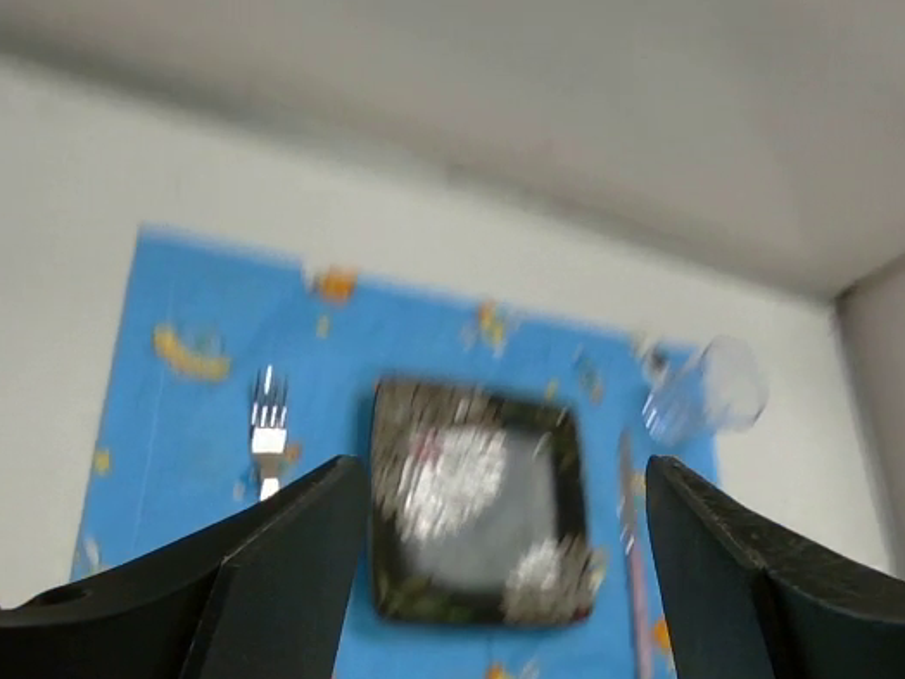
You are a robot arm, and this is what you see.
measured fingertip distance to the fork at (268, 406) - 39.0 cm
